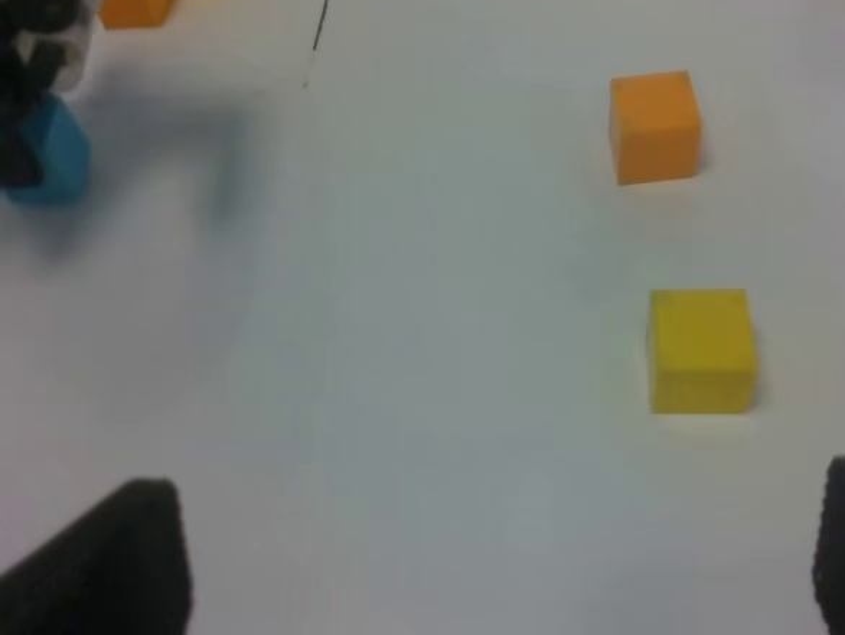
For someone facing the lens head-on, which arm, left or right, would have to reach across their body to touch the orange block at (655, 121)?
right
Suppose two grippers wait at opposite side edges of the image. Which one, right or left, has the shorter reach to the yellow cube at (700, 339)?
right
From the middle of the image, which direction, right or left, should a sideways sweep go so that it meets the orange block at (655, 121) on its way to the border?
right
